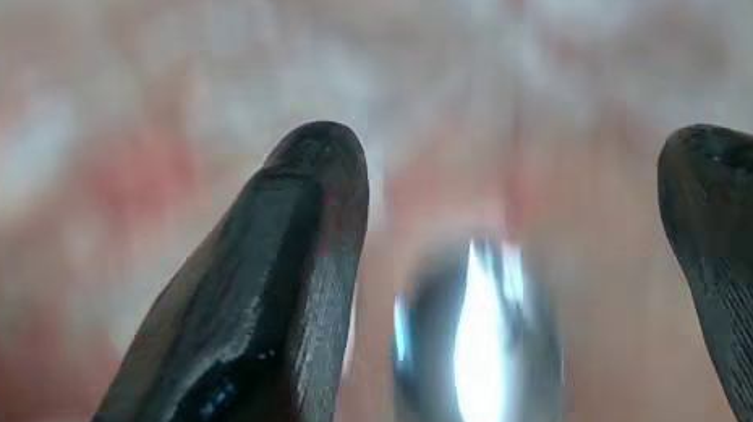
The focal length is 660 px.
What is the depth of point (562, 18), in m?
0.279
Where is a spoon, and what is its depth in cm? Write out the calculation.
Position in the image: (476, 350)
Endpoints: (395, 396), (561, 396)
Apparent span = 561 − 395 = 166 px
Actual span ≈ 3.8 cm
Depth = focal length × actual span / apparent span = 660 × 3.8 / 166 = 15.1 cm
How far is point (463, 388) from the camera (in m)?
0.152
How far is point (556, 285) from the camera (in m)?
0.173
